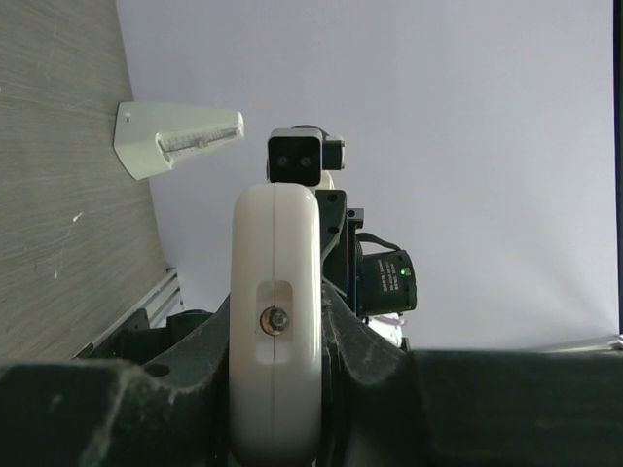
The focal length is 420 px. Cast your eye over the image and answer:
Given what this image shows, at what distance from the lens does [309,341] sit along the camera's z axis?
7.6 centimetres

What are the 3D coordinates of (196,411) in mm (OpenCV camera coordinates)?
(-16, 25, 57)

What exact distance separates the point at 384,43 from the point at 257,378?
32.89 inches

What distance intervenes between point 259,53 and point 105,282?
0.500 m

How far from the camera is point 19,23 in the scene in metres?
0.440

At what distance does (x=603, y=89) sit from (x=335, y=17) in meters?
0.545

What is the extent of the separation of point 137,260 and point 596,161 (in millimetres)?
906

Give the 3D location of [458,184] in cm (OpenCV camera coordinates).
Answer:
(29.5, -9.9, 86.1)

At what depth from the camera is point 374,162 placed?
0.841 metres

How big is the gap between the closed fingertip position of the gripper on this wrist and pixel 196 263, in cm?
74.4

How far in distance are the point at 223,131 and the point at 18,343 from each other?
42.7cm

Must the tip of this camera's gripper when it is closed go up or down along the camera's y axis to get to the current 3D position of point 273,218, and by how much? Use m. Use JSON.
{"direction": "up", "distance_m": 0.022}

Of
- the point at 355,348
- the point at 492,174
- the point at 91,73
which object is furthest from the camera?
the point at 492,174

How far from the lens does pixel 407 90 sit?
0.819 metres

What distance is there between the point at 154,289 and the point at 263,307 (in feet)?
2.349

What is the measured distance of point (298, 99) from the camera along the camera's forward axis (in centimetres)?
80.9

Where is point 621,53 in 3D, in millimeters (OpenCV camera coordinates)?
(1647, -956, 2284)

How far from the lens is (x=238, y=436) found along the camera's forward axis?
2.92 inches

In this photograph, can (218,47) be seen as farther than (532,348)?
No

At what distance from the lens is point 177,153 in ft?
2.303

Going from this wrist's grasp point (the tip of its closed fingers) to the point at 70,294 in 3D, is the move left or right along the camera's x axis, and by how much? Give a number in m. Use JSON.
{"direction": "left", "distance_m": 0.270}

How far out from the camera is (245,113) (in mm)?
806

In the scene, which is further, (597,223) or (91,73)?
(597,223)

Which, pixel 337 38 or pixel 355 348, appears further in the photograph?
pixel 337 38

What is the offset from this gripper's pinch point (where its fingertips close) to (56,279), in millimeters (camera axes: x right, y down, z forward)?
(-271, 32, 299)

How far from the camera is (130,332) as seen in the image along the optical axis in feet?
1.864

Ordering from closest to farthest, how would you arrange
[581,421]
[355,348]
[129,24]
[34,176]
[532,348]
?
[581,421]
[355,348]
[34,176]
[129,24]
[532,348]
